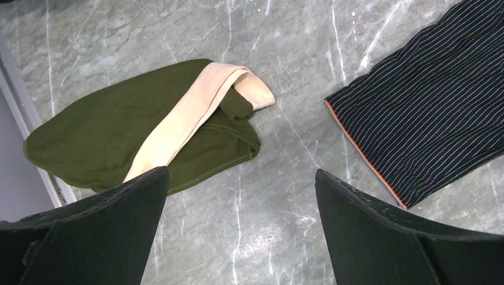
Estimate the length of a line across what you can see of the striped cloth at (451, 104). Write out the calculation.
Actual span ≈ 15.9 cm
Edge pixels: (407, 43), (491, 159)
Apparent span = √((491 - 407)² + (159 - 43)²) = 143 px
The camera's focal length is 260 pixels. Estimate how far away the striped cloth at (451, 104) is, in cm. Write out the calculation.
Depth = focal length × actual span / apparent span = 260 × 15.9 / 143 = 28.9 cm
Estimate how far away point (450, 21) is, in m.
0.285
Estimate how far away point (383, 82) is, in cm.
28.4
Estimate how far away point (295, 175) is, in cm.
30.6
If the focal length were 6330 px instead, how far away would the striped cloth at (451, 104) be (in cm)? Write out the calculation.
Depth = focal length × actual span / apparent span = 6330 × 15.9 / 143 = 703.8 cm
